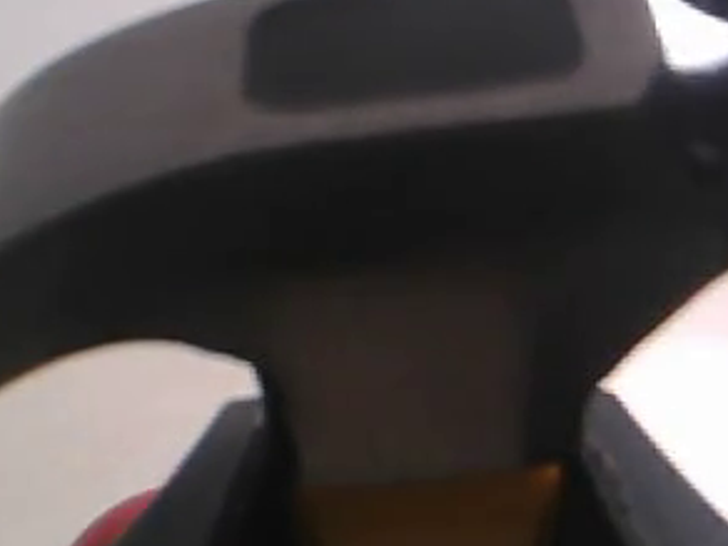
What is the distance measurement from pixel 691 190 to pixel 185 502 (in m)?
0.046

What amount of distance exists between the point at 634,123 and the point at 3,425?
0.473m

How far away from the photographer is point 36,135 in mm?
80

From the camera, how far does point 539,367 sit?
0.083m

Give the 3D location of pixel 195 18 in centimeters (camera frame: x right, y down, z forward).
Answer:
(-1.1, -1.7, 8.2)

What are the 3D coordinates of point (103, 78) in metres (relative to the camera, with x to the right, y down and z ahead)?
(-0.017, -0.013, 0.081)

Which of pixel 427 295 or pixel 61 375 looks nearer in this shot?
pixel 427 295

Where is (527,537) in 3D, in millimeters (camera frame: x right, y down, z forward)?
(13, 21, 99)

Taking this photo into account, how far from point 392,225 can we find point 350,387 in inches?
0.58

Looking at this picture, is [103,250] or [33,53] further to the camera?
[33,53]

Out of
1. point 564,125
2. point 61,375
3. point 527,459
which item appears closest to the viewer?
point 564,125

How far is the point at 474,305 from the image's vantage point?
7.7 cm

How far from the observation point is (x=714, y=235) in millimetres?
74

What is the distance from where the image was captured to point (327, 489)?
3.65 inches

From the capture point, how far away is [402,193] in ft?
0.235

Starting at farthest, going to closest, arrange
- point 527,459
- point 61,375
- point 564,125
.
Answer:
point 61,375, point 527,459, point 564,125

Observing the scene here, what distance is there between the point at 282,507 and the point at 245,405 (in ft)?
0.043

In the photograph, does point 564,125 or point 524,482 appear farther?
point 524,482

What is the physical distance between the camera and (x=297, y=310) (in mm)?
76

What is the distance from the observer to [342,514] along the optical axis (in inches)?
3.75

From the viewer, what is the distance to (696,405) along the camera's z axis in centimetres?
68.0

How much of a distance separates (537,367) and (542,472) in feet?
0.047
